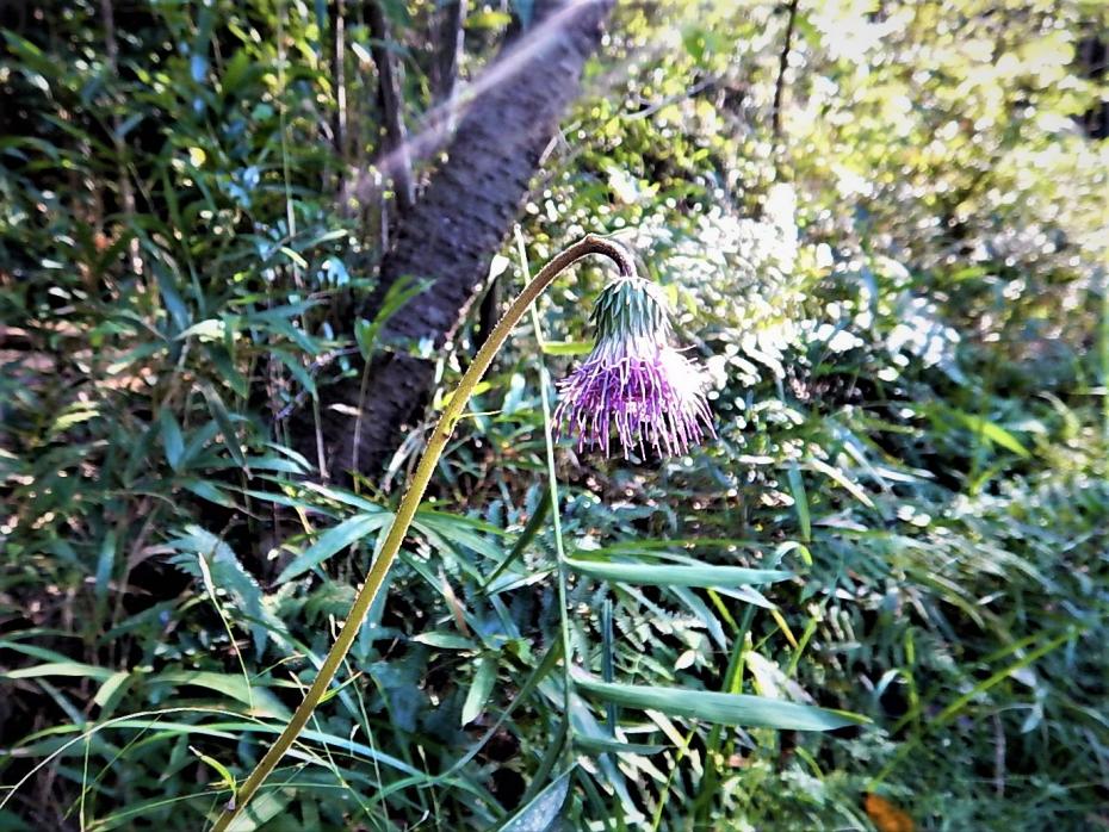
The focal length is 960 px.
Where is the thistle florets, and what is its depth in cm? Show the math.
Pixel: (633, 379)
Edge pixels: (624, 279), (643, 453)
Size in pixels = sqrt((643 - 624)**2 + (453 - 279)**2) = 175 px
True size ~ 4.4 cm
Depth = focal length * true size / size in pixels = 960 * 4.4 / 175 = 24.1 cm
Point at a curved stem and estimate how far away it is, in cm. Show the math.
Pixel: (413, 501)
Edge pixels: (222, 830), (584, 238)
Size in pixels = sqrt((584 - 222)**2 + (830 - 238)**2) = 694 px
True size ~ 16.2 cm
Depth = focal length * true size / size in pixels = 960 * 16.2 / 694 = 22.4 cm
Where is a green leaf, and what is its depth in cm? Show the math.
Pixel: (719, 706)
Edge pixels: (574, 682), (867, 720)
Size in pixels = sqrt((867 - 574)**2 + (720 - 682)**2) = 295 px
True size ~ 6.7 cm
Depth = focal length * true size / size in pixels = 960 * 6.7 / 295 = 21.8 cm
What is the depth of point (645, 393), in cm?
24.2
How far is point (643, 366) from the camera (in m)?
0.239
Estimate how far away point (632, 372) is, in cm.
24.0
